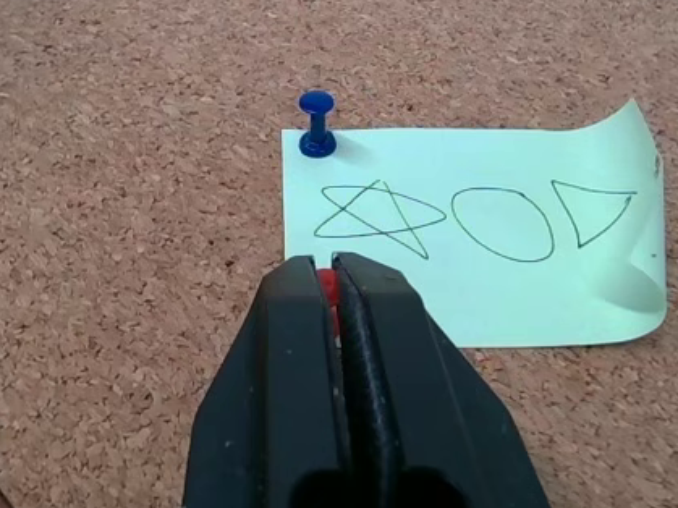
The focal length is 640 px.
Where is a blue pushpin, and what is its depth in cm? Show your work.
Location: (316, 123)
Opposite edges: (316, 91), (318, 157)
Size in pixels = √((318 - 316)² + (157 - 91)²) = 66 px
True size ≈ 1.3 cm
Depth = focal length × true size / size in pixels = 640 × 1.3 / 66 = 12.6 cm
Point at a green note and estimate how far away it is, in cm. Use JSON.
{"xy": [478, 233], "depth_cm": 11.9}
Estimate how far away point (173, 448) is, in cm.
9.4
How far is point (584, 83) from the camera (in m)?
0.146
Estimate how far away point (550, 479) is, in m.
0.092
